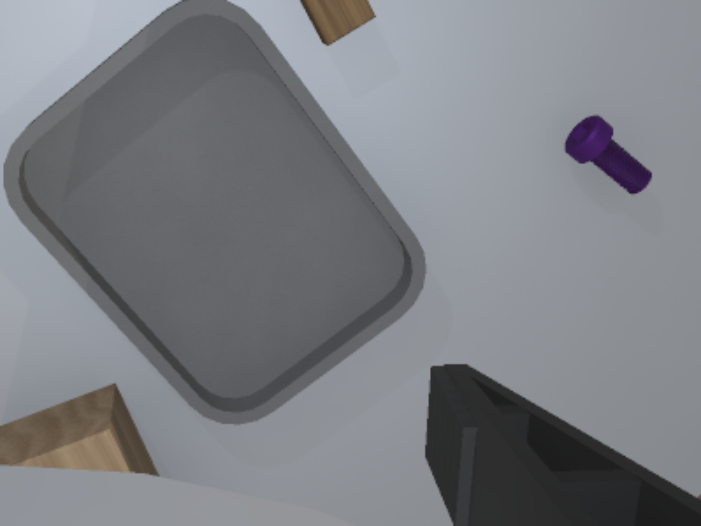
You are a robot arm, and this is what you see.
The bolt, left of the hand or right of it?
right
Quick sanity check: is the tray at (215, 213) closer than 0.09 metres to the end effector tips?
no
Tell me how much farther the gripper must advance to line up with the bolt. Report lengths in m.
0.191 metres
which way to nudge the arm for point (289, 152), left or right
right
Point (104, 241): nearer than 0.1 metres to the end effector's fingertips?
no
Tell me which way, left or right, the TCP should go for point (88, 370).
left
